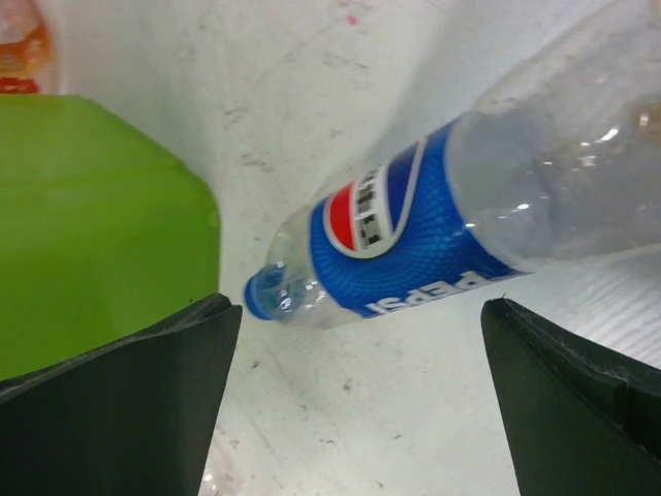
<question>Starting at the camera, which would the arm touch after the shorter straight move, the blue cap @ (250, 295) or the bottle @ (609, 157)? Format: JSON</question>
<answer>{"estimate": "the bottle"}</answer>
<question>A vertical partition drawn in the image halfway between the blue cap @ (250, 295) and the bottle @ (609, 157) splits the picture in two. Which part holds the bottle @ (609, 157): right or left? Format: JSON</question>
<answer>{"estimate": "right"}</answer>
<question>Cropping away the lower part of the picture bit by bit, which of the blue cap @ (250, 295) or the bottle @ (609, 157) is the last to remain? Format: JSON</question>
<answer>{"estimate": "the bottle"}</answer>
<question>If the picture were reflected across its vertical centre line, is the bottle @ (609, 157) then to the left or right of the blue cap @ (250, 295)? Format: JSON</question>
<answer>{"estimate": "left"}</answer>
